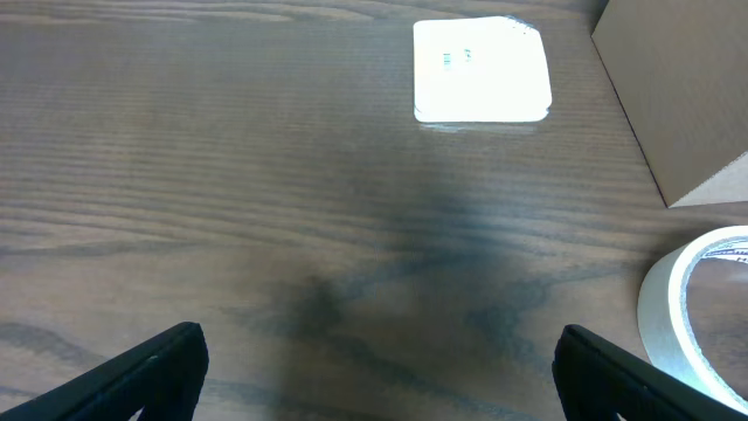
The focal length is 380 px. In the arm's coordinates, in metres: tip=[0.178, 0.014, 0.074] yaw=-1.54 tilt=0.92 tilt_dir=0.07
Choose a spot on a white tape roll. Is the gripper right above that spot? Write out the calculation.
White tape roll: at (673, 351)
Where the gripper would land: (385, 369)
Offset right in the image ≈ 0.120 m
Offset up in the image ≈ 0.005 m
Image right, in the arm's axes = (cos(yaw), sin(yaw)) = (cos(-1.54), sin(-1.54)) = (0.031, -1.000)
Image up, in the arm's axes = (-sin(yaw), cos(yaw)) = (1.000, 0.031)
Move = offset right × image right + offset up × image up = 0.120 × (0.031, -1.000) + 0.005 × (1.000, 0.031) = (0.009, -0.120) m
Target = tip + move = (0.178, 0.014) + (0.009, -0.120) = (0.187, -0.106) m
Distance to move = √(0.009² + (-0.120)²) = 0.120 m
Lined up (within 0.02 m)? 0.120 ≥ 0.02, so no
